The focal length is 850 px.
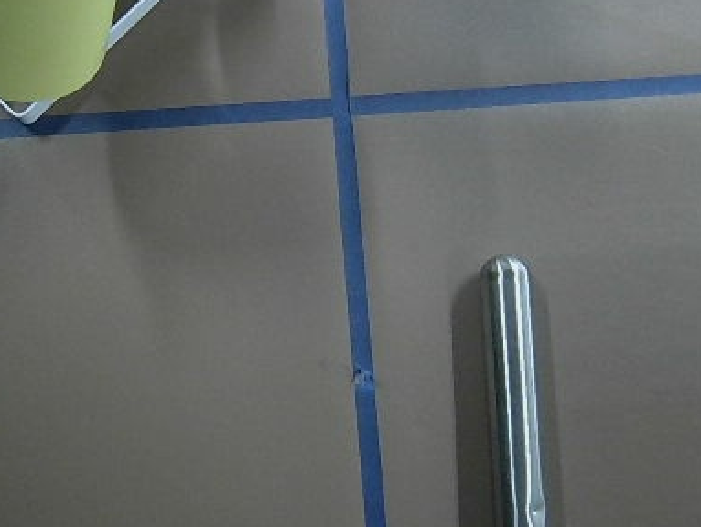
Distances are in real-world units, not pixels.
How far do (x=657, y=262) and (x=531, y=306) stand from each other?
0.069 metres

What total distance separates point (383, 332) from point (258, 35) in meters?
0.158

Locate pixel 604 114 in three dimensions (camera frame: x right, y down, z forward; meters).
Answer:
(0.126, -0.074, 0.439)

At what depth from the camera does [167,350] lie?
40.1cm

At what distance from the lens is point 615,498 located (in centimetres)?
41.9

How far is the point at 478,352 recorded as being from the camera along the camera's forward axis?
1.372ft

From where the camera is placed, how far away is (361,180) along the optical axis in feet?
1.381

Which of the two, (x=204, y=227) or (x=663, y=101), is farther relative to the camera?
(x=663, y=101)

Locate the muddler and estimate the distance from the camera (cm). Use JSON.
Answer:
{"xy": [524, 476], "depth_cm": 40.4}

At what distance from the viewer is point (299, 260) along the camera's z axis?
0.413 meters

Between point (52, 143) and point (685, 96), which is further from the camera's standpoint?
point (685, 96)

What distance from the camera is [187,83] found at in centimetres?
41.5

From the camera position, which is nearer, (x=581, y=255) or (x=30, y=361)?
(x=30, y=361)

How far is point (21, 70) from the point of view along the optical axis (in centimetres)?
30.3

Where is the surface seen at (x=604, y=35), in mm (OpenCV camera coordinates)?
(127, -114, 443)

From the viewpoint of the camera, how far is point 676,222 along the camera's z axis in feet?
1.435

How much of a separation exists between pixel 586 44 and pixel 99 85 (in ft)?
0.797
